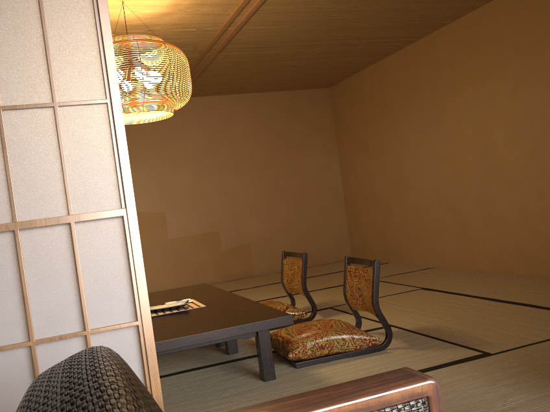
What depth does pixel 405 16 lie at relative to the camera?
535cm

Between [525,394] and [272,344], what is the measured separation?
61.3 inches

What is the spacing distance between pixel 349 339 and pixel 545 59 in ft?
9.86

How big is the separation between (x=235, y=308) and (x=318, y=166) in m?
4.93

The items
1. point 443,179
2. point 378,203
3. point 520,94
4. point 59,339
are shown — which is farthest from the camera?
point 378,203

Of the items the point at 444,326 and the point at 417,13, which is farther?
the point at 417,13

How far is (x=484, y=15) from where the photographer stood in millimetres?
5372

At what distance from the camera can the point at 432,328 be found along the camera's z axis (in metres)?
3.85

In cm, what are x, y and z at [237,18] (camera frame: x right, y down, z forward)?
(-31, -153, 472)

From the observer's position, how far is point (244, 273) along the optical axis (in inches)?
307

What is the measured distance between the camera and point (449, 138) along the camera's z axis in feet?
19.8

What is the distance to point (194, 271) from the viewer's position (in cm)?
755

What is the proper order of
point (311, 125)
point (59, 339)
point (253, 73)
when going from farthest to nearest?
point (311, 125) > point (253, 73) > point (59, 339)

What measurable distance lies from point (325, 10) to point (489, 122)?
1.90 m

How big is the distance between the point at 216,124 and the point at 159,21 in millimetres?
3247

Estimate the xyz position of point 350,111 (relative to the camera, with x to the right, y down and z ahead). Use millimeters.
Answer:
(1022, -1279, 7871)

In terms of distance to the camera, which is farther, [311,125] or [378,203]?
[311,125]

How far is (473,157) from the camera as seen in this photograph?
18.8 feet

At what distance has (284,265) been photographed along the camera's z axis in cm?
491

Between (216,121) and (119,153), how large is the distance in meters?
6.34

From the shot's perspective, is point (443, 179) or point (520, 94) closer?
point (520, 94)

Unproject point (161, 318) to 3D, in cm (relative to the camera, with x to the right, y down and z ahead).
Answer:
(-69, 69, 349)

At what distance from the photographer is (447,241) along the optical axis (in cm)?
627
